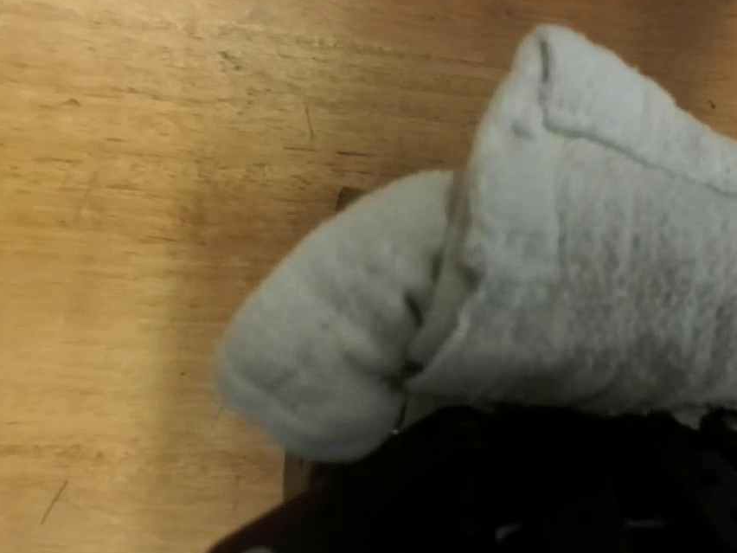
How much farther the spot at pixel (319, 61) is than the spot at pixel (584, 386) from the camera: 11.3 cm.
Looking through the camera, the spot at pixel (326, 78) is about 22.7 cm away.
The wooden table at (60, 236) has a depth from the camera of 22.8 cm.
